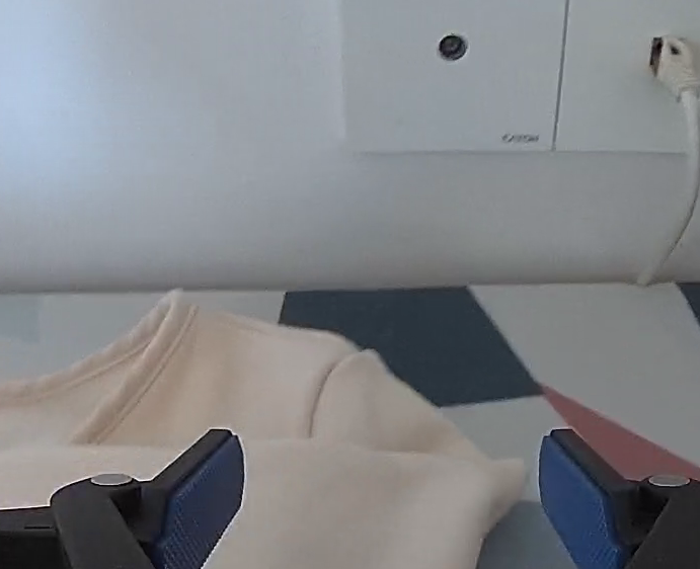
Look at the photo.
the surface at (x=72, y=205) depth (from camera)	0.330 m
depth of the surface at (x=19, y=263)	0.349 m
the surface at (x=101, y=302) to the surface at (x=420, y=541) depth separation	0.129 m
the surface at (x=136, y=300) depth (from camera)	0.340 m
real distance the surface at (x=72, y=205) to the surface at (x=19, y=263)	0.048 m
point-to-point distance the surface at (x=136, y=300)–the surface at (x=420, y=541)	0.187 m
